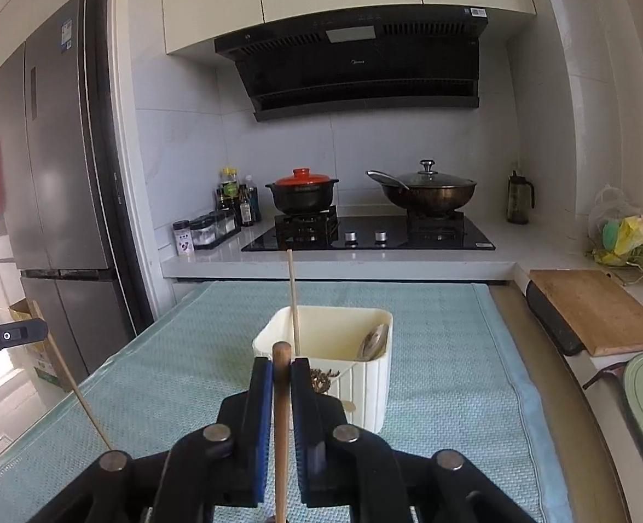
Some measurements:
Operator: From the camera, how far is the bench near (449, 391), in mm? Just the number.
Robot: 446
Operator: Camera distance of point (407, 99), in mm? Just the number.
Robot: 1123
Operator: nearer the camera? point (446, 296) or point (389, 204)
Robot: point (446, 296)
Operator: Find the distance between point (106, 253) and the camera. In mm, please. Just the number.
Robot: 958
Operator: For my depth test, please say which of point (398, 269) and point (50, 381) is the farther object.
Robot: point (50, 381)
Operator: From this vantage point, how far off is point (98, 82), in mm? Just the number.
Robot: 738
